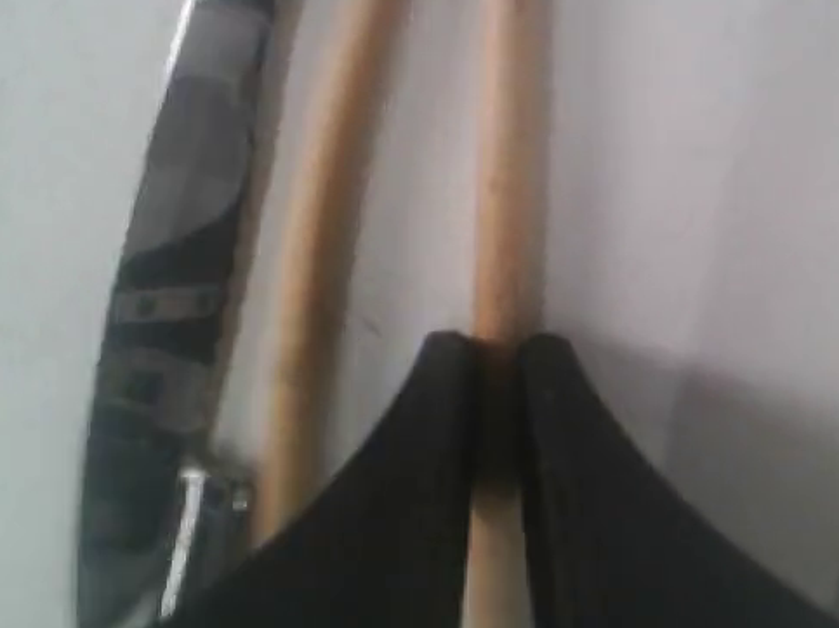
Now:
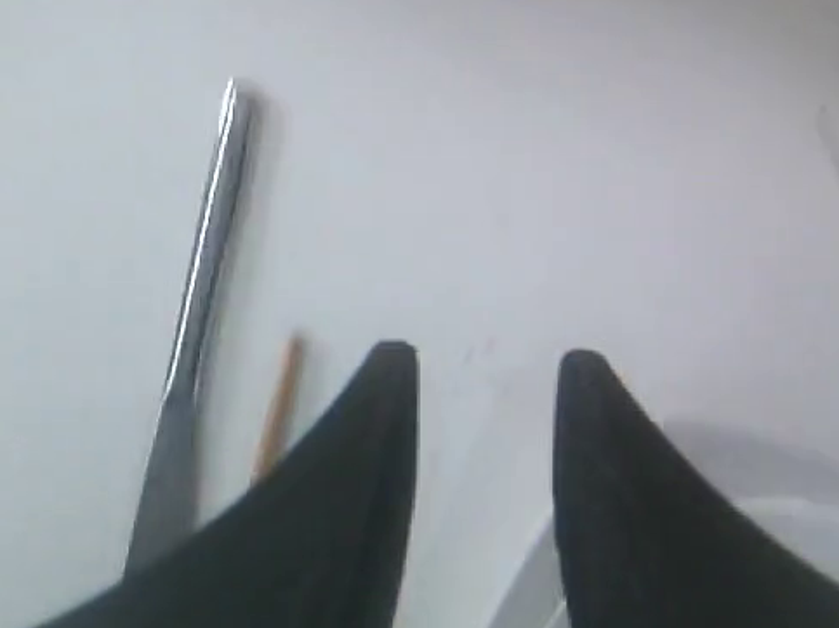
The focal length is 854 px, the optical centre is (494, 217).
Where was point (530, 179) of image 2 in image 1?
out of view
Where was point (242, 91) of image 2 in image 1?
out of view
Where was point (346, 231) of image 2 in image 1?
out of view
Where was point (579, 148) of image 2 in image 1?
out of view
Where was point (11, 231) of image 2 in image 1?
out of view
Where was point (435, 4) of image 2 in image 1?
out of view
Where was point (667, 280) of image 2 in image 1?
out of view
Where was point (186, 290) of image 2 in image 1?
out of view
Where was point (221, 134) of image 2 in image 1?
out of view
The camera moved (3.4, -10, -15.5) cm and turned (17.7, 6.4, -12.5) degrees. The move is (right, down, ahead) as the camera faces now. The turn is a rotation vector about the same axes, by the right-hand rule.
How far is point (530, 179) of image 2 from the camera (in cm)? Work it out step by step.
Same point in image 1: out of view, so can't triangulate
Depth ≈ 31.2 cm
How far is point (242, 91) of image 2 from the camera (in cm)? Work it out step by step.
Same point in image 1: out of view, so can't triangulate
Depth ≈ 30.8 cm
